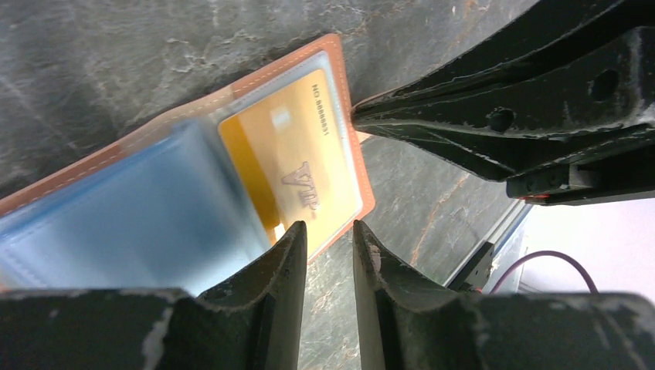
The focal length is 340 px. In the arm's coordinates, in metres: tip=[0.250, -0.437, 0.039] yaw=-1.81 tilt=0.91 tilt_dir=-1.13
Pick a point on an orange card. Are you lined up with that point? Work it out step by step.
Orange card: pixel (296, 166)
Spot straight below the gripper: (305, 216)
Gap right in the image ≈ -0.004 m
Gap up in the image ≈ 0.026 m
Image right, in the arm's axes = (cos(yaw), sin(yaw)) = (cos(-1.81), sin(-1.81)) = (-0.237, -0.972)
Image up, in the arm's axes = (-sin(yaw), cos(yaw)) = (0.972, -0.237)
Move = gap right · image right + gap up · image up = -0.004 · (-0.237, -0.972) + 0.026 · (0.972, -0.237) = (0.026, -0.002) m
Goal = tip + move = (0.250, -0.437) + (0.026, -0.002) = (0.276, -0.439) m
Distance to move = √(0.026² + (-0.002)²) = 0.026 m
Lined up (within 0.02 m)? 0.026 ≥ 0.02, so no
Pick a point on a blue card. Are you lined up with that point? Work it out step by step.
Blue card: pixel (116, 216)
Spot straight below the gripper: (305, 216)
Gap right in the image ≈ -0.075 m
Gap up in the image ≈ 0.026 m
Image right, in the arm's axes = (cos(yaw), sin(yaw)) = (cos(-1.81), sin(-1.81)) = (-0.237, -0.972)
Image up, in the arm's axes = (-sin(yaw), cos(yaw)) = (0.972, -0.237)
Move = gap right · image right + gap up · image up = -0.075 · (-0.237, -0.972) + 0.026 · (0.972, -0.237) = (0.043, 0.067) m
Goal = tip + move = (0.250, -0.437) + (0.043, 0.067) = (0.293, -0.370) m
Distance to move = √(0.043² + 0.067²) = 0.080 m
Lined up (within 0.02 m)? 0.080 ≥ 0.02, so no
